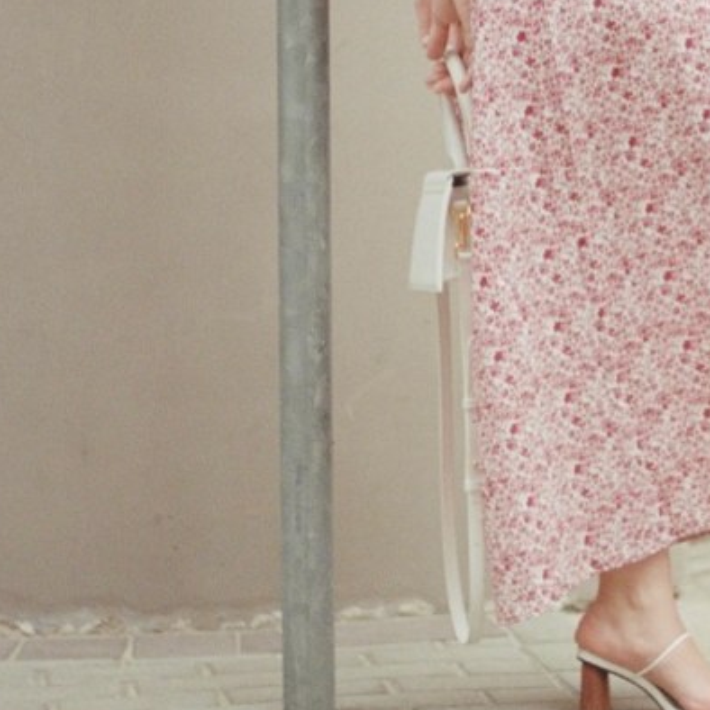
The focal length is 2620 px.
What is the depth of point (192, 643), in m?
4.051
